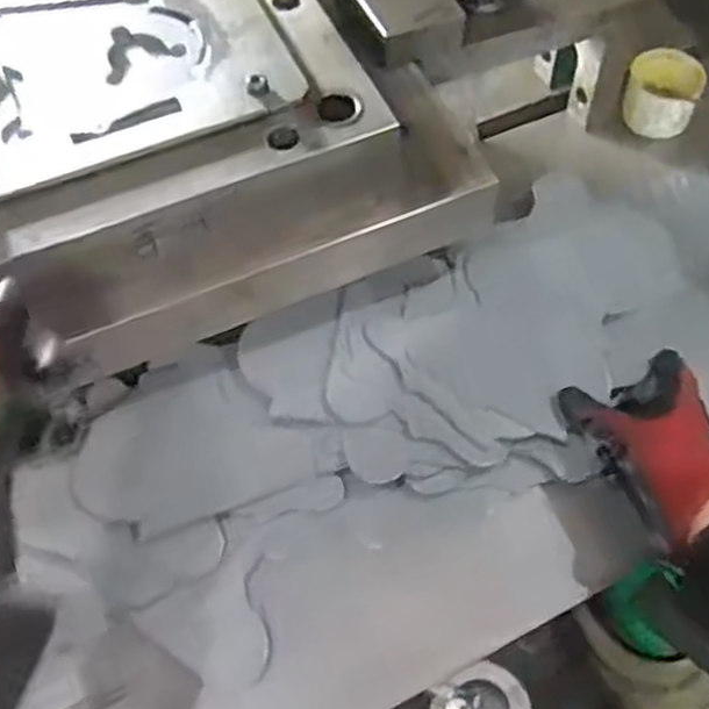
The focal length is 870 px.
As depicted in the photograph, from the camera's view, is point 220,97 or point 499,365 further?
point 499,365

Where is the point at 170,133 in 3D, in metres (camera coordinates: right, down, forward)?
(-0.111, -0.135, 0.525)

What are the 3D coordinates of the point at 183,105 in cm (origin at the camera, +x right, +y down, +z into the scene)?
(-10.6, -15.5, 53.7)

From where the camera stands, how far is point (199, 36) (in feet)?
1.883

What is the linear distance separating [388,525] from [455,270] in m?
0.198

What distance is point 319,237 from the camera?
22.10 inches

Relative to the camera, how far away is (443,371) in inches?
24.07

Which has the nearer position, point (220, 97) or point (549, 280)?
point (220, 97)

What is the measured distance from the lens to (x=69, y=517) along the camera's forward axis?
0.589 m

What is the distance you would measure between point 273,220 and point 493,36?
0.823 feet

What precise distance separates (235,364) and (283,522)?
0.393 ft

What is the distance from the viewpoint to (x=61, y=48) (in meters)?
0.571

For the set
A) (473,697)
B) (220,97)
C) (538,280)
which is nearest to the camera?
(220,97)

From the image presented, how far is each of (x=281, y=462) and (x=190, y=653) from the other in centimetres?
13.3

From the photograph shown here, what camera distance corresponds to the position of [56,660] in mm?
569

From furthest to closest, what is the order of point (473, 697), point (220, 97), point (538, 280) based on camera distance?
point (538, 280) > point (473, 697) > point (220, 97)

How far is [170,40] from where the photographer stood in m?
0.574

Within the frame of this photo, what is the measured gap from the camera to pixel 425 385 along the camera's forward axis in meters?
0.604

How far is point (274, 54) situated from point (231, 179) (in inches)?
4.03

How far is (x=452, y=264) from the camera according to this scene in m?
0.670

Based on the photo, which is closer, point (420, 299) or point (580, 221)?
point (420, 299)

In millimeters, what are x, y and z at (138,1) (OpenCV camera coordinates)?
(-147, -242, 592)

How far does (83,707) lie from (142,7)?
45.8cm
